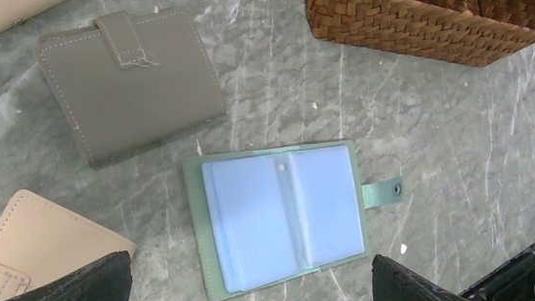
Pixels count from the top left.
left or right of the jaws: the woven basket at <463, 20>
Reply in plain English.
Measured against the claw, the woven basket lies right.
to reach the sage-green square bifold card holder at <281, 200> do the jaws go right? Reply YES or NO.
YES.
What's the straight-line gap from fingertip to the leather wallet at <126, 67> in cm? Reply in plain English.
Distance from the claw tips to the leather wallet at <126, 67> is estimated at 17.4 centimeters.
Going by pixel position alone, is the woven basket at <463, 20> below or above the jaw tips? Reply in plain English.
The woven basket at <463, 20> appears above the jaw tips in the 2D image.
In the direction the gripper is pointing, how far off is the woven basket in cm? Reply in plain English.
The approach depth from the fingertips to the woven basket is about 27.7 centimeters.
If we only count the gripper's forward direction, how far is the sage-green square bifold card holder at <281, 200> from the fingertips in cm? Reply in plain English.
Ignoring sideways offset, the sage-green square bifold card holder at <281, 200> is ahead of the fingertips along the gripper's pointing direction by 13.4 centimeters.
